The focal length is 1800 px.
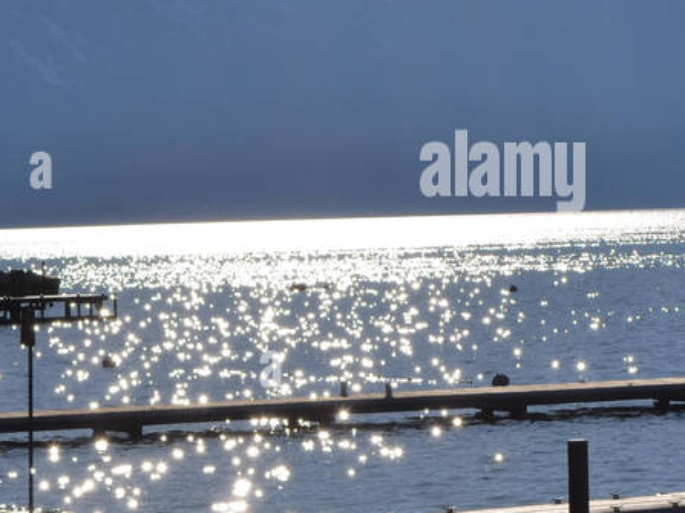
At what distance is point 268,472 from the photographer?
58.0 metres

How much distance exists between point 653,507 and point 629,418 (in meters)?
29.2

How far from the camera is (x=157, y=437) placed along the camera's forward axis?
68.1m

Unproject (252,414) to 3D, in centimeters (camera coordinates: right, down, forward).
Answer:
(-334, 591, 6799)

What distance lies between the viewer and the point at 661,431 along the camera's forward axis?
2502 inches

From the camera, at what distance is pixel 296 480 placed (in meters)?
55.9

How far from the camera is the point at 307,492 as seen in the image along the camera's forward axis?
53.2 meters

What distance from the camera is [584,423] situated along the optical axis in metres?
66.9

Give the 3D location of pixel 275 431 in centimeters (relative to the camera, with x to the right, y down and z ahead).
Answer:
(-253, 664, 6899)

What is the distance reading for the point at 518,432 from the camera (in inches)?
2566

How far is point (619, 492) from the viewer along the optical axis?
4944cm

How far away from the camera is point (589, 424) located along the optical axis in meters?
66.4

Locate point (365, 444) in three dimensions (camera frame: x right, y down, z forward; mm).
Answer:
(843, 6723, 64421)
